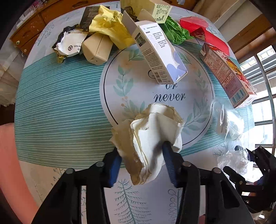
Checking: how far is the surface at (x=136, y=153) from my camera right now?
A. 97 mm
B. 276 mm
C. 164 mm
A
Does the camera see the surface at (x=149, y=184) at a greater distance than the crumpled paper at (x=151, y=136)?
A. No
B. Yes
B
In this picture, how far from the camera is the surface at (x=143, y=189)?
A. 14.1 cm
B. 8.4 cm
A
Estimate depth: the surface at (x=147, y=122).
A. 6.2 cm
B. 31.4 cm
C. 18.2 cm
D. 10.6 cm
D
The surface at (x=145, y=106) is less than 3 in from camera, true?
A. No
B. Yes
A
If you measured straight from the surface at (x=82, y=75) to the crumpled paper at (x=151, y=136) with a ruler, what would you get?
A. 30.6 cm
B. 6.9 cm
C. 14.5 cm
C
